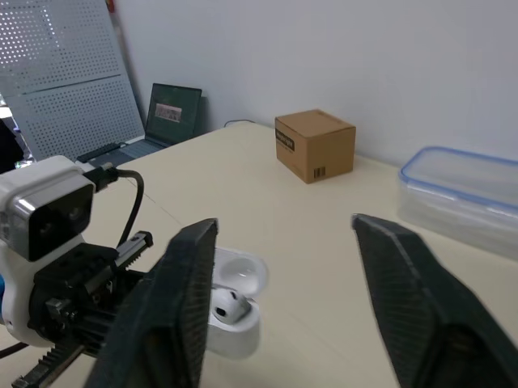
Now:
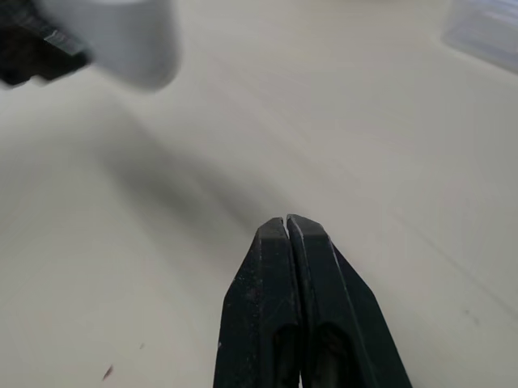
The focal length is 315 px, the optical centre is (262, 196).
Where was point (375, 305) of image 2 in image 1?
on the gripper
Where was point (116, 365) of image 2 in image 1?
out of view
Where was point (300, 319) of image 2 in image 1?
on the gripper
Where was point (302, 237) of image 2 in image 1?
on the gripper
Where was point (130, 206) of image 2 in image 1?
out of view
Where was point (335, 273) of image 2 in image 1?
on the gripper
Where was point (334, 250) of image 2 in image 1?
on the gripper
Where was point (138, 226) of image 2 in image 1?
out of view
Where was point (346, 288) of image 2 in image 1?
on the gripper
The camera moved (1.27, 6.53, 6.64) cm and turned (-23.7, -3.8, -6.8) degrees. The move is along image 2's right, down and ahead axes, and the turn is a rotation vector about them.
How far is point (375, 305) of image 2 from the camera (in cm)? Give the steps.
In image 1: it moves with the camera, so can't triangulate
Depth by eye ≈ 6.4 cm
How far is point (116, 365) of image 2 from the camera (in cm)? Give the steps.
In image 1: out of view, so can't triangulate
Depth by eye ≈ 18.0 cm
